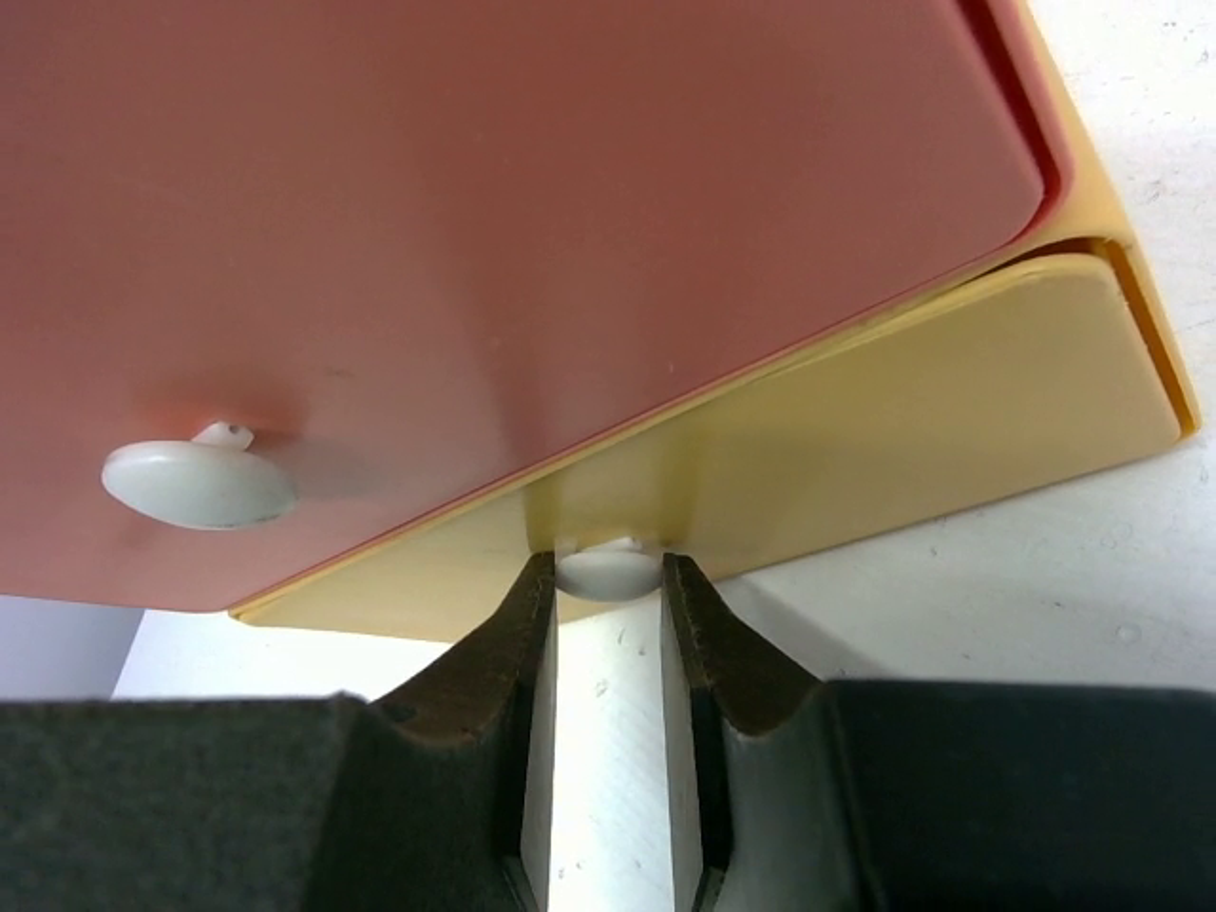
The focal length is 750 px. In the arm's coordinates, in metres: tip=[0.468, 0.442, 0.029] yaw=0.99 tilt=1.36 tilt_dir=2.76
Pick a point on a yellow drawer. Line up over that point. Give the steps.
Yellow drawer: at (952, 411)
Spot straight below the gripper: (607, 578)
Offset right in the image ≈ 0.073 m
Offset up in the image ≈ 0.006 m
Image right, in the arm's axes = (cos(yaw), sin(yaw)) = (cos(0.99), sin(0.99)) = (0.549, 0.836)
Image up, in the arm's axes = (-sin(yaw), cos(yaw)) = (-0.836, 0.549)
Move = offset right × image right + offset up × image up = 0.073 × (0.549, 0.836) + 0.006 × (-0.836, 0.549) = (0.035, 0.064) m
Target = tip + move = (0.468, 0.442) + (0.035, 0.064) = (0.503, 0.506) m
Length of the move = √(0.035² + 0.064²) = 0.073 m
Lined up already (within 0.02 m)? 0.073 ≥ 0.02, so no
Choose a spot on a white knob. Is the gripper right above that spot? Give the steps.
White knob: at (612, 567)
Spot straight below the gripper: (607, 578)
Offset right in the image ≈ 0.006 m
Offset up in the image ≈ -0.001 m
Image right, in the arm's axes = (cos(yaw), sin(yaw)) = (cos(0.99), sin(0.99)) = (0.549, 0.836)
Image up, in the arm's axes = (-sin(yaw), cos(yaw)) = (-0.836, 0.549)
Move = offset right × image right + offset up × image up = 0.006 × (0.549, 0.836) + (-0.001) × (-0.836, 0.549) = (0.004, 0.004) m
Target = tip + move = (0.468, 0.442) + (0.004, 0.004) = (0.472, 0.446) m
Length of the move = √(0.004² + 0.004²) = 0.006 m
Lined up (within 0.02 m)? 0.006 < 0.02, so yes
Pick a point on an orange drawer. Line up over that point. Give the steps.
Orange drawer: at (532, 228)
Spot straight below the gripper: (607, 578)
Offset right in the image ≈ 0.058 m (as if seen from straight overhead; perspective puts the point's pixel left of the landing spot)
Offset up in the image ≈ 0.005 m
Image right, in the arm's axes = (cos(yaw), sin(yaw)) = (cos(0.99), sin(0.99)) = (0.549, 0.836)
Image up, in the arm's axes = (-sin(yaw), cos(yaw)) = (-0.836, 0.549)
Move = offset right × image right + offset up × image up = 0.058 × (0.549, 0.836) + 0.005 × (-0.836, 0.549) = (0.028, 0.051) m
Target = tip + move = (0.468, 0.442) + (0.028, 0.051) = (0.496, 0.493) m
Length of the move = √(0.028² + 0.051²) = 0.058 m
Lined up already (within 0.02 m)? 0.058 ≥ 0.02, so no
